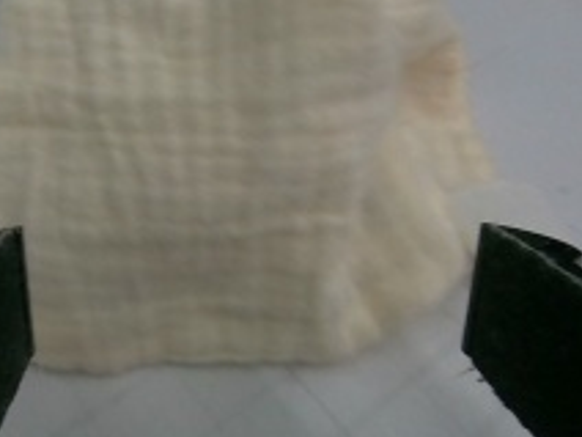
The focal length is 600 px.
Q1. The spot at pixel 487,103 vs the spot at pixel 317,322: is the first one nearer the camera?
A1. No

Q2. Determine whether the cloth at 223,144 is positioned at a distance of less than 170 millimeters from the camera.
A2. Yes

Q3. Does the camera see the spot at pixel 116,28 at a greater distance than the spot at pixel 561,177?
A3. No

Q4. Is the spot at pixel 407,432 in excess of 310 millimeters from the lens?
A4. No

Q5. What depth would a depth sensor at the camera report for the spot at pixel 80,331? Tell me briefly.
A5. That's 136 millimeters.

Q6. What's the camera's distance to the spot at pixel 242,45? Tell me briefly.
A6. Approximately 126 millimeters.

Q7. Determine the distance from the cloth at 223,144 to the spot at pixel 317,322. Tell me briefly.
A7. Best guess: 51 millimeters.

